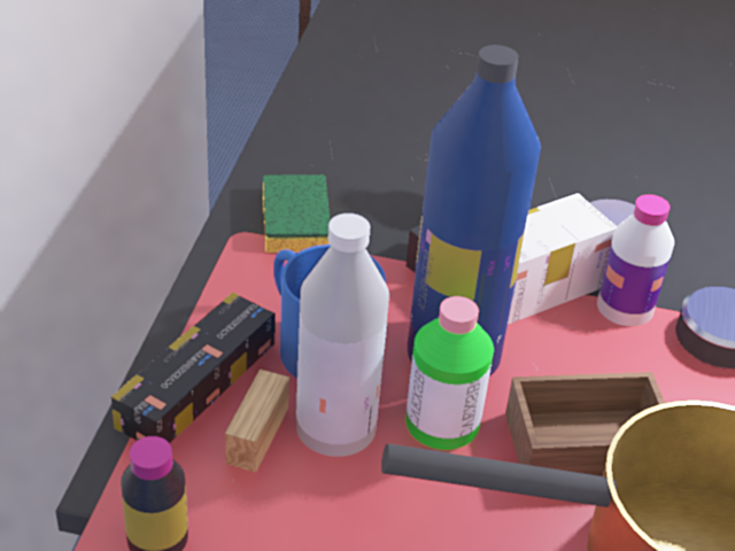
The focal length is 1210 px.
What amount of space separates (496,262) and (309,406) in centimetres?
19.4

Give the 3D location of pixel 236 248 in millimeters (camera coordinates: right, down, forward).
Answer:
(-132, -27, 1209)

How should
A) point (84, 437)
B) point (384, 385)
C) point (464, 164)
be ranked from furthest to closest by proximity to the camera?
1. point (84, 437)
2. point (384, 385)
3. point (464, 164)

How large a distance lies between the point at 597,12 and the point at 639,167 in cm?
36.9

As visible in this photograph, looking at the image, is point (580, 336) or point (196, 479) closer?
point (196, 479)

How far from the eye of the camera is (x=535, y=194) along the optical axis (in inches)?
51.71

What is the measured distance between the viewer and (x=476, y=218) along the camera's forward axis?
0.960 m

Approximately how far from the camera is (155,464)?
86.1 centimetres

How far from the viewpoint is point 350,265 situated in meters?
0.900

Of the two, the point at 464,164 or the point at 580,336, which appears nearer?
the point at 464,164

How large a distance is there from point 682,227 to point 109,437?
64.4 cm

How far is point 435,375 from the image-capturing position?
96.9 centimetres

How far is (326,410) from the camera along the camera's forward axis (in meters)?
0.973

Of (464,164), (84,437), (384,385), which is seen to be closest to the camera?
(464,164)

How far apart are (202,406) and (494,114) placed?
35.3 centimetres

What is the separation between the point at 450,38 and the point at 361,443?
72.6 centimetres

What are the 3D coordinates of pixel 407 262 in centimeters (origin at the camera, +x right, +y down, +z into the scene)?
(3.9, -1.3, 119.8)

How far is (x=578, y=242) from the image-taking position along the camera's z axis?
3.700 ft

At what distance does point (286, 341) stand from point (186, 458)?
5.43 inches

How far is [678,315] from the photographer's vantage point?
1.173 metres

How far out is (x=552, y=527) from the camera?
0.965m

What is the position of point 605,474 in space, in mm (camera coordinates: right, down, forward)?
(176, 148, 892)

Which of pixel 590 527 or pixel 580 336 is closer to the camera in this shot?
pixel 590 527
